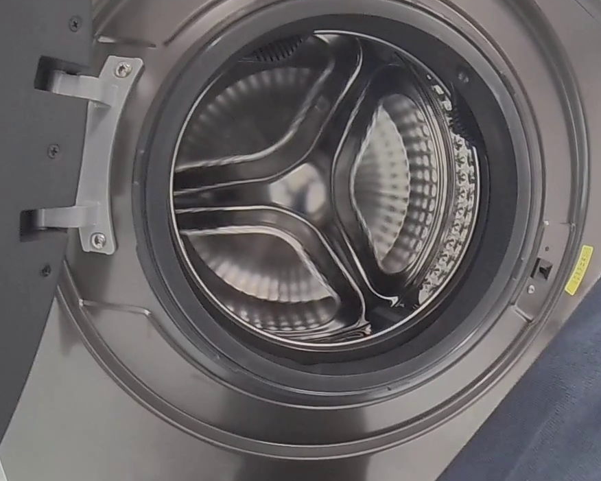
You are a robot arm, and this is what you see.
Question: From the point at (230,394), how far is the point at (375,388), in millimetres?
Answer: roughly 128 millimetres

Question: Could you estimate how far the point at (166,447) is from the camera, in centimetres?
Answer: The point at (166,447) sits about 26.5 centimetres away.

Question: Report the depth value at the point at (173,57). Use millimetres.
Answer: It's about 233 millimetres away.

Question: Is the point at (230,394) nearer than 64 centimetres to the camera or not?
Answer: yep

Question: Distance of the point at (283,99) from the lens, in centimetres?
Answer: I'd estimate 54.0 centimetres.

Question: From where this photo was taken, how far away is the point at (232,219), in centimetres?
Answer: I'd say 54.1 centimetres.

